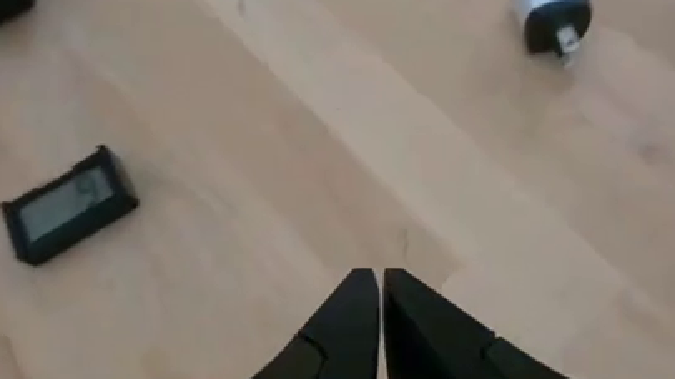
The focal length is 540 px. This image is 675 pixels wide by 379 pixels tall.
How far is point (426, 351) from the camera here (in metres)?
0.07

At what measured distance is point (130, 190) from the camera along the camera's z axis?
272mm

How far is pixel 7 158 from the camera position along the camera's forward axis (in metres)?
0.30

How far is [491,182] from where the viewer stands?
9.98 inches

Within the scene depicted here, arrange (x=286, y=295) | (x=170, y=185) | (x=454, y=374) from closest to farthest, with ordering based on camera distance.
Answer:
(x=454, y=374) < (x=286, y=295) < (x=170, y=185)

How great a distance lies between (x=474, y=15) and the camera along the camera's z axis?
290 millimetres

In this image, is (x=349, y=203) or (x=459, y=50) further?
(x=459, y=50)

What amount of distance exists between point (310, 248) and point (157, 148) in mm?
102

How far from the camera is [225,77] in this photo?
29.7 cm

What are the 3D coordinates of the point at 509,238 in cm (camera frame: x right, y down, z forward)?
(7.7, 2.2, 24.2)

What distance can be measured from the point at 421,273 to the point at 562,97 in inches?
4.41

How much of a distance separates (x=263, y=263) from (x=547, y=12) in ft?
0.58

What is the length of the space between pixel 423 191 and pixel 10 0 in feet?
0.90

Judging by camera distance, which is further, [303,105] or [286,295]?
[303,105]

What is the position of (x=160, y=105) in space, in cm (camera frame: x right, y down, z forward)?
(-9.8, -4.6, 29.6)

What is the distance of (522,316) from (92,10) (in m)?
0.30

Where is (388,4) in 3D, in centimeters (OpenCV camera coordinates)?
(2.8, -10.2, 30.1)

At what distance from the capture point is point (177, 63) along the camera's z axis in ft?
1.00

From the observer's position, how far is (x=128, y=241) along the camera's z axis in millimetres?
267

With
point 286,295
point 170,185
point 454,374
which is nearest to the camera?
point 454,374

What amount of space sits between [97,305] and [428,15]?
0.742ft

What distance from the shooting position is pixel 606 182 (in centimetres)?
24.6

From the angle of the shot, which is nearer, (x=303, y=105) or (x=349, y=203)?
(x=349, y=203)
